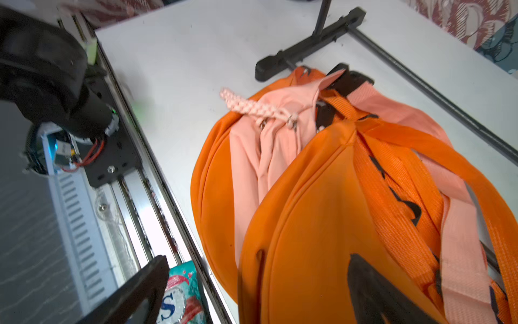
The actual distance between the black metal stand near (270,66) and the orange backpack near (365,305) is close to 0.35 m.
